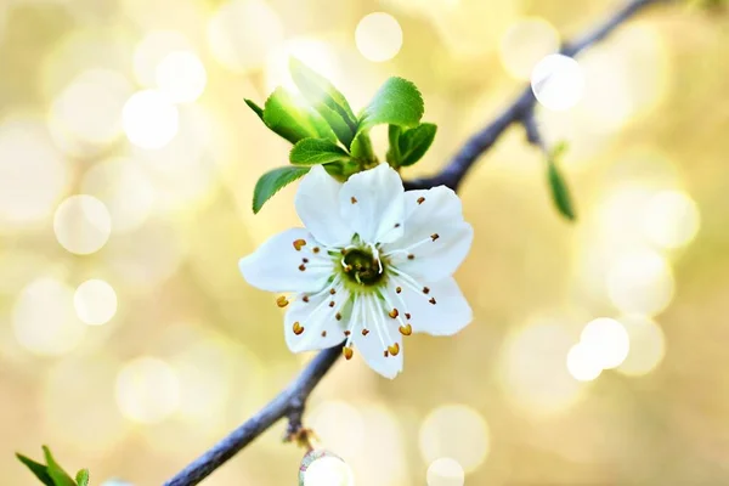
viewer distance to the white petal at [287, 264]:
10 cm
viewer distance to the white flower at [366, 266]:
11 cm
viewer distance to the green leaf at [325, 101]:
10 cm
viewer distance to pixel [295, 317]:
10 cm
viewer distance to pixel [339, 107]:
10 cm
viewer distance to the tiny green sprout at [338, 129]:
10 cm
